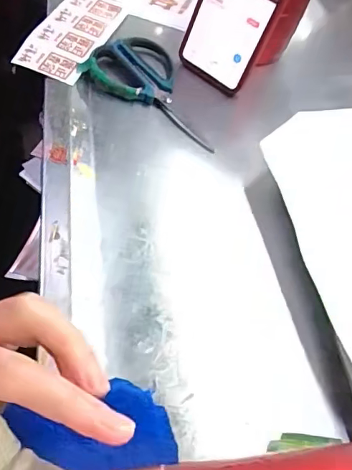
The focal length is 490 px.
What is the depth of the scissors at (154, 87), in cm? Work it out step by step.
Edges: (78, 71), (211, 147)
Actual size across the line of sight ≈ 15.2 cm
Size in pixels = √((211 - 78)² + (147 - 71)²) = 153 px
Depth = focal length · actual size / size in pixels = 490 · 15.2 / 153 = 48.7 cm
